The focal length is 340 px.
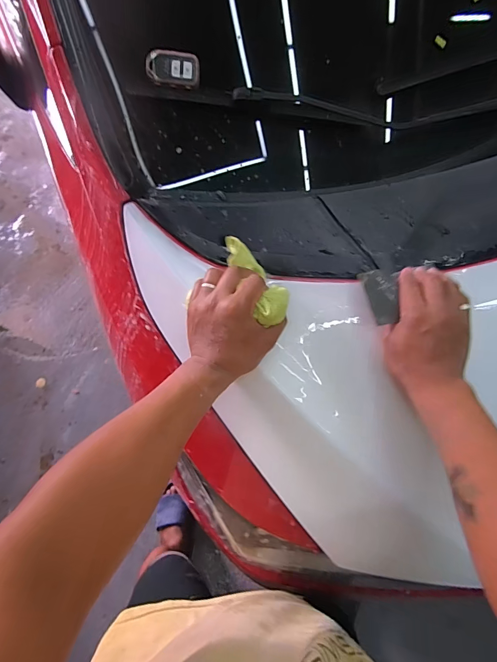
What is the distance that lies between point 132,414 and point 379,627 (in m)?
1.27

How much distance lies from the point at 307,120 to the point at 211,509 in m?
0.61

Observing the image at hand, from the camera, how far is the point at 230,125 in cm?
50.2

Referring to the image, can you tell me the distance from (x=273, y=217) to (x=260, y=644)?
0.49 m

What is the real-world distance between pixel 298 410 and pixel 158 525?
1.00m

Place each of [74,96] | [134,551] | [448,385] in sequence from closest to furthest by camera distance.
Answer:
[448,385] → [74,96] → [134,551]

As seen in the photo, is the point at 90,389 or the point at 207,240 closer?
the point at 207,240

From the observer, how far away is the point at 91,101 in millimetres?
475

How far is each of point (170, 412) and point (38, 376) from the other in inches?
55.50

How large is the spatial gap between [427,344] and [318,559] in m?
0.38

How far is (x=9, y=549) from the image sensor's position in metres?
0.22

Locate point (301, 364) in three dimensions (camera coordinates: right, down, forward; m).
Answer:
(0.072, 0.046, 0.466)

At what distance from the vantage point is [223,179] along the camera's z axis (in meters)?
0.51

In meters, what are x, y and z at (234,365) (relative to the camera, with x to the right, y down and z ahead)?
(-0.016, 0.040, 0.392)

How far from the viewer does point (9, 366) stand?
1470mm

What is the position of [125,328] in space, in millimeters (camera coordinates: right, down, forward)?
(-198, -4, 553)

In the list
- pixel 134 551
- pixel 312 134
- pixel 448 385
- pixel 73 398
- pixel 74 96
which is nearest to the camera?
pixel 448 385

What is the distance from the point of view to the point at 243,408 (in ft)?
1.52

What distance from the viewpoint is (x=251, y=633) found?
37.5 cm

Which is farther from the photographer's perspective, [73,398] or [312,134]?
[73,398]

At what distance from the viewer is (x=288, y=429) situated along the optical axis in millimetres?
470

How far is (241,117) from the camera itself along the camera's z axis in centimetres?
49.7

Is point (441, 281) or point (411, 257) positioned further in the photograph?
point (411, 257)
